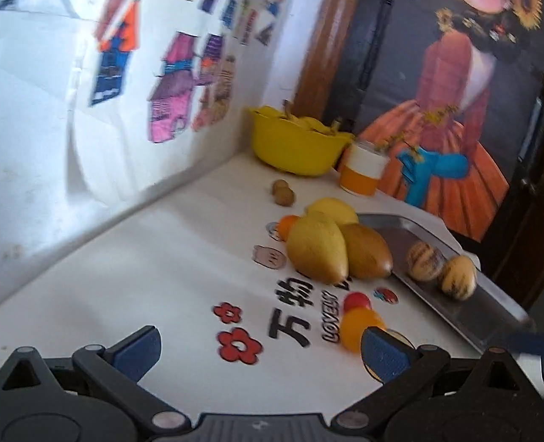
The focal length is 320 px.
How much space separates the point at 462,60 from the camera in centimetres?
74.4

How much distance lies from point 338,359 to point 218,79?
13.42 inches

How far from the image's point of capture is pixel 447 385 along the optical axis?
0.241 ft

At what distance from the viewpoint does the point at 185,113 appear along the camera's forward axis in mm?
308

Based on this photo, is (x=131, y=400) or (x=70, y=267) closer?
(x=131, y=400)

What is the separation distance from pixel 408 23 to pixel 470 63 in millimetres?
226

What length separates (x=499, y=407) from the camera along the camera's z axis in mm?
47

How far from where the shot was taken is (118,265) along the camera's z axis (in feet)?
0.659

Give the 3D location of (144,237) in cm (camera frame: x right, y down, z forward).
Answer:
(-10.7, 1.3, 24.9)

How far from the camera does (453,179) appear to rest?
0.894 metres

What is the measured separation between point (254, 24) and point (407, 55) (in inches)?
22.92

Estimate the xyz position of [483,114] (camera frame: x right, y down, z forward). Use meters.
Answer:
(0.672, -0.356, 0.796)

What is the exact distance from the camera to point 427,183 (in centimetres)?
91.6

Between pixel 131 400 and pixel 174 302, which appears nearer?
pixel 131 400

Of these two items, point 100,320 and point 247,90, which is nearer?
point 100,320

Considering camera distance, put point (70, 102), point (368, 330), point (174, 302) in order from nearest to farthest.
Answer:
point (368, 330), point (70, 102), point (174, 302)

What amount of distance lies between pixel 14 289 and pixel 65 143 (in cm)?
9.9

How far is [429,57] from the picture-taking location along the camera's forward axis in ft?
2.509

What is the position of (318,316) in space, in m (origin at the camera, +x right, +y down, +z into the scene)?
(0.037, 0.076, 0.239)

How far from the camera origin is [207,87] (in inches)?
13.16

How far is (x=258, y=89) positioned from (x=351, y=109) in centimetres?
36.5

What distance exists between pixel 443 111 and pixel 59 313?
0.604 meters

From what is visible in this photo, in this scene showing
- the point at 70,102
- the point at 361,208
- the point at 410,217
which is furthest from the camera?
the point at 410,217
